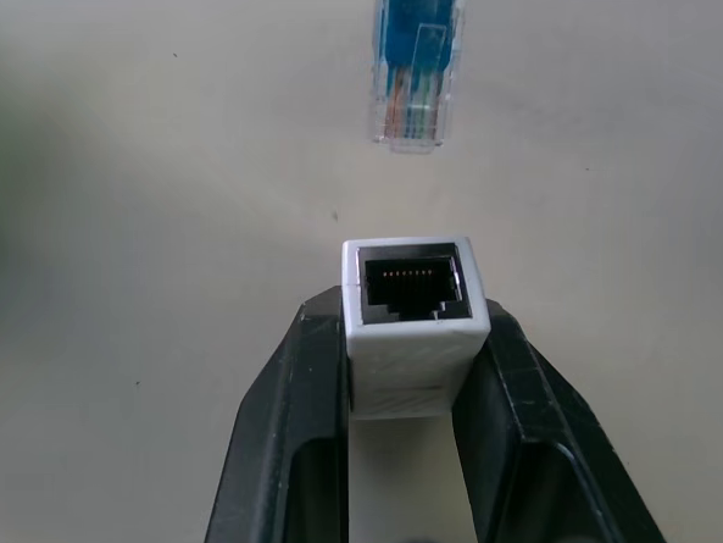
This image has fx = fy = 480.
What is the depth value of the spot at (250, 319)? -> Close to 10cm.
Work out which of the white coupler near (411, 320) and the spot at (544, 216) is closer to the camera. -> The white coupler near (411, 320), by the look of it.
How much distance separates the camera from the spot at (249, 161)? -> About 12cm.
